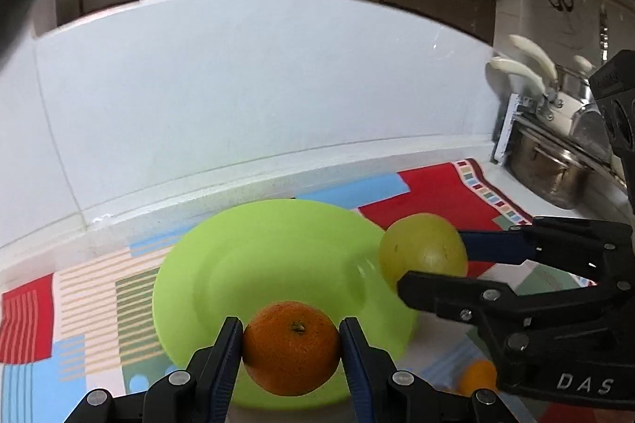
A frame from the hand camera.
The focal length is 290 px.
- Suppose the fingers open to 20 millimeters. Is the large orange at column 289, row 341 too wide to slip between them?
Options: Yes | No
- Yes
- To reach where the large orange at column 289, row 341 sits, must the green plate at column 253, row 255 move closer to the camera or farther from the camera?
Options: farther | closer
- closer
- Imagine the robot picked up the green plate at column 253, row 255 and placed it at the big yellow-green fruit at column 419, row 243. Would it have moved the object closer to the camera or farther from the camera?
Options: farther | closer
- closer
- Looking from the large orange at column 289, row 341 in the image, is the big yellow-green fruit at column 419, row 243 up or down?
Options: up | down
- up
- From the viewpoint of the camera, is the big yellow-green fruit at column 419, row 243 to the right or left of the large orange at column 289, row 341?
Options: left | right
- right
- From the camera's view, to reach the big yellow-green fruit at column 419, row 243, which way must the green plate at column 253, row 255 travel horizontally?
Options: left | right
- right
